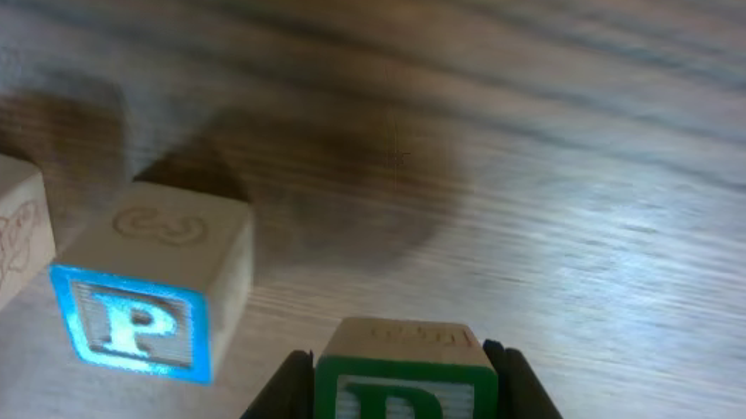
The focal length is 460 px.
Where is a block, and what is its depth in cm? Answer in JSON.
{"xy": [152, 272], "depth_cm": 8.7}
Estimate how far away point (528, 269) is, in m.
0.114
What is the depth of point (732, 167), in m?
0.095
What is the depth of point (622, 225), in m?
0.105
